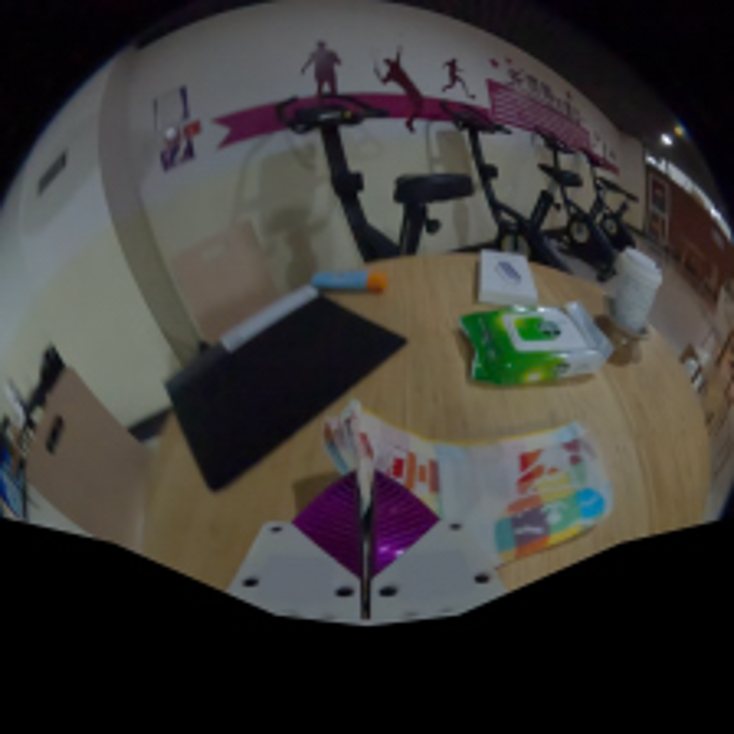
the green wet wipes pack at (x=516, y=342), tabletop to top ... 4.8 centimetres
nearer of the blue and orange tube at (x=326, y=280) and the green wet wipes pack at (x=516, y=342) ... the green wet wipes pack
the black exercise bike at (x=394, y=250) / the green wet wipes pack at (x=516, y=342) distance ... 100.2 centimetres
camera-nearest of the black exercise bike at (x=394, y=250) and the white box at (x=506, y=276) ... the white box
